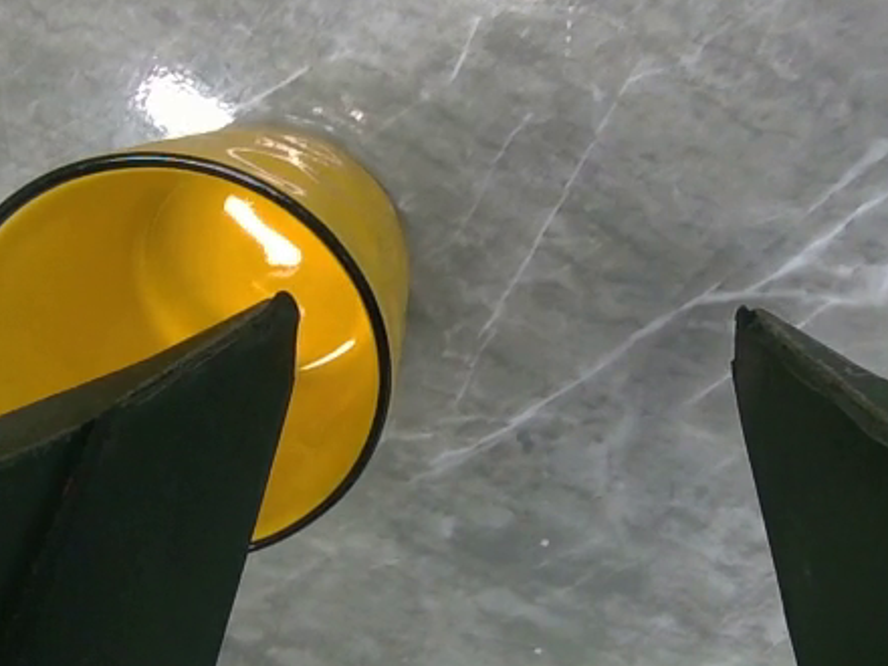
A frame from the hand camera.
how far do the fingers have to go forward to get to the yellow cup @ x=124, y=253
4.8 centimeters
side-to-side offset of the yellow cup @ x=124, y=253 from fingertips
left: 10.9 centimeters
